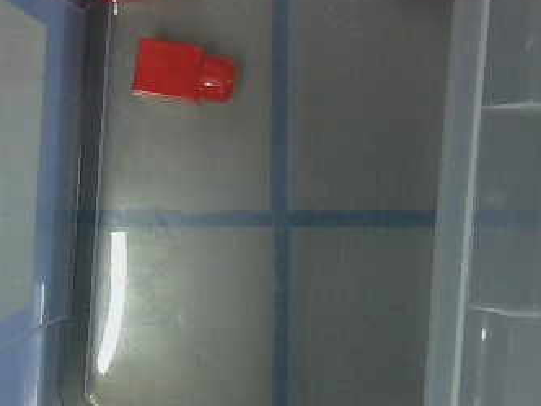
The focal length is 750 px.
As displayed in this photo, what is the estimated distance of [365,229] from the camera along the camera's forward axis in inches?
18.08

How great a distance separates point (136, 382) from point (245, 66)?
20.1 cm

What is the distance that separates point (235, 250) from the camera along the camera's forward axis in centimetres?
45.3

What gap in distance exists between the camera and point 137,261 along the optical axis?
17.73 inches

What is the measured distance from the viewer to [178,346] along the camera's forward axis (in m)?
0.452

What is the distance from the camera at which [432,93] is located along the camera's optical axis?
45.4cm

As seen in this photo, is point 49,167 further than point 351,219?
No

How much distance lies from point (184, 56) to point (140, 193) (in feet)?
0.279

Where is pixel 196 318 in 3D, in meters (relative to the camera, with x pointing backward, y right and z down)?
(-0.452, -0.045, 0.070)

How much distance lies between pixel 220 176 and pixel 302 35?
0.313 feet

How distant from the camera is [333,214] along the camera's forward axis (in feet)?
1.503

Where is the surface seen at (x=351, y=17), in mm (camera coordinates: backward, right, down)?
(-451, 46, -108)

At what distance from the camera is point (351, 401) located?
1.505 ft

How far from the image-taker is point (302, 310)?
1.500ft

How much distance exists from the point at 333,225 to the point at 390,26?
0.120 meters

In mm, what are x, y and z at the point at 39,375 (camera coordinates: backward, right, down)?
(-415, -131, 98)

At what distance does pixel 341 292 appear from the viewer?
45.9cm

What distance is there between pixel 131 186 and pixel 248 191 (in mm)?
70

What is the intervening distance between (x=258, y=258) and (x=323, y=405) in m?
0.098
